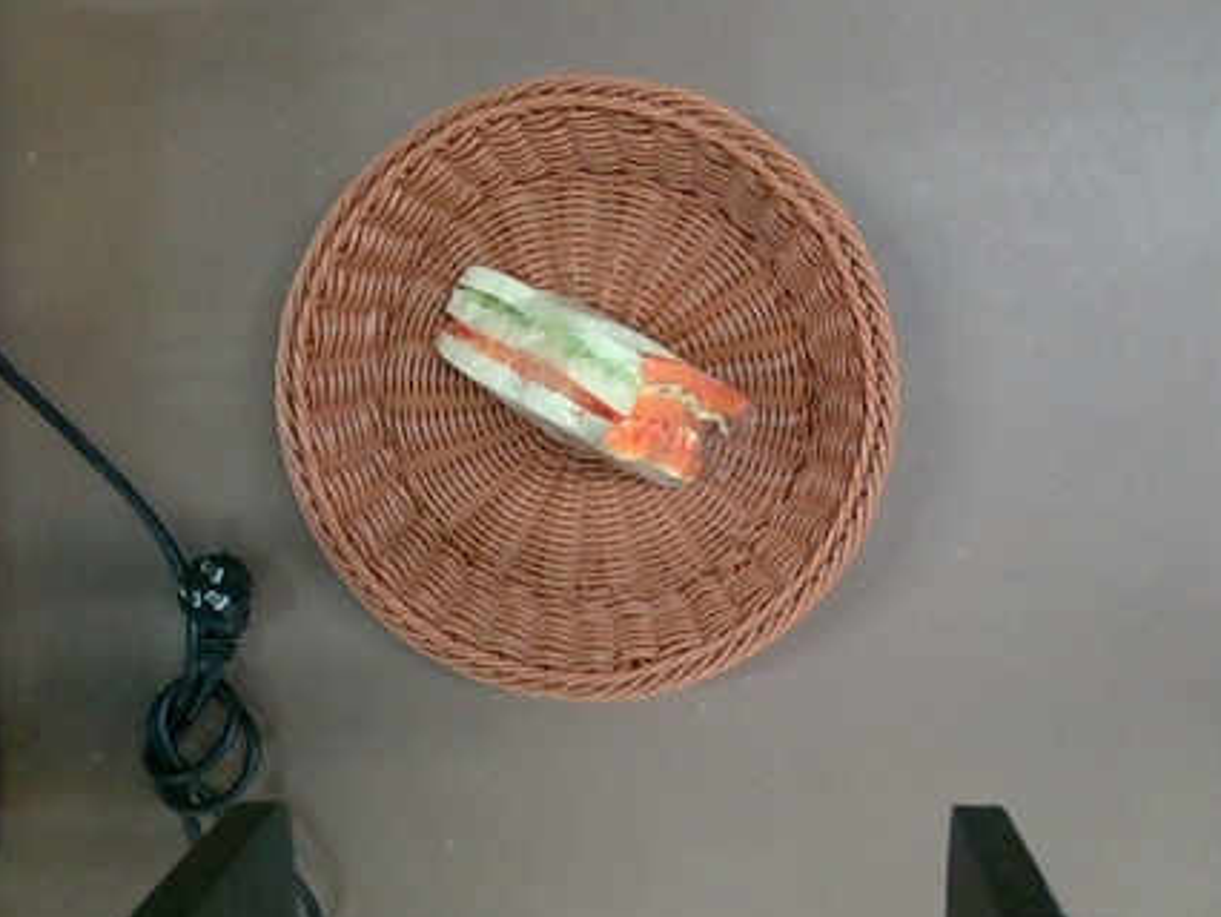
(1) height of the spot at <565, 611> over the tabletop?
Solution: roughly 0.022 metres
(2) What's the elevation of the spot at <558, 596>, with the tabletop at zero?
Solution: roughly 0.017 metres
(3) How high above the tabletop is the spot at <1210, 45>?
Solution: roughly 0.000 metres
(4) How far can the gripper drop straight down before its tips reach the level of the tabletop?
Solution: roughly 0.422 metres
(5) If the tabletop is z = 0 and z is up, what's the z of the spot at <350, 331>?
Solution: roughly 0.032 metres
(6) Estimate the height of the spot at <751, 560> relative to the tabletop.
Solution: roughly 0.023 metres
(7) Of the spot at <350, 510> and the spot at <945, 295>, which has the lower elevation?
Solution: the spot at <945, 295>
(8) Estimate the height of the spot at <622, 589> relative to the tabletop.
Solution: roughly 0.016 metres
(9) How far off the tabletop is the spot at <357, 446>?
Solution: roughly 0.030 metres
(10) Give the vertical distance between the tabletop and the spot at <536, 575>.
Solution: roughly 0.015 metres
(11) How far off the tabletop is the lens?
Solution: roughly 0.577 metres
